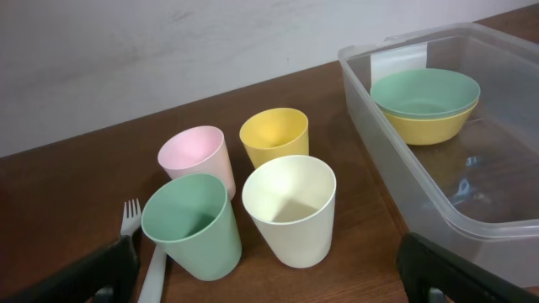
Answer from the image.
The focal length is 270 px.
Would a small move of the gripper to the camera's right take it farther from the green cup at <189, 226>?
Yes

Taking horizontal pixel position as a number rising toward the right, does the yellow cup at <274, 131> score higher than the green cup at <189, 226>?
Yes

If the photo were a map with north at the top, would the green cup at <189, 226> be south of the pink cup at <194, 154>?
Yes

